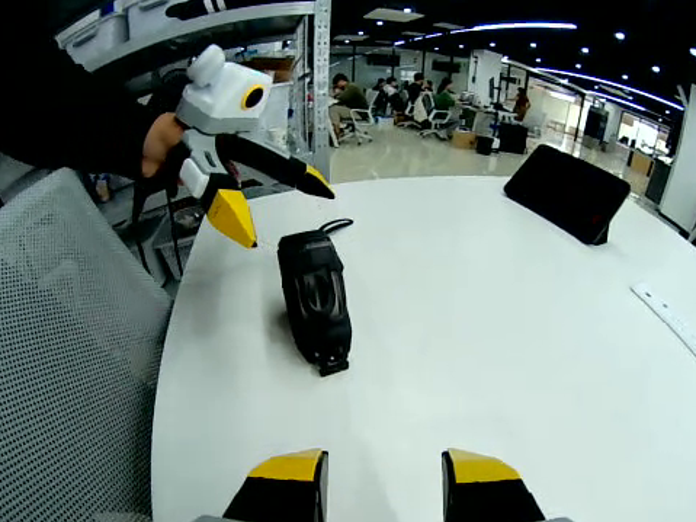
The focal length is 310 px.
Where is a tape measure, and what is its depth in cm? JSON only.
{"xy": [316, 300], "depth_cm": 21.9}
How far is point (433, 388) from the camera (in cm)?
22.8
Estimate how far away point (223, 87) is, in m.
0.188
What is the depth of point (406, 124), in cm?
454.3
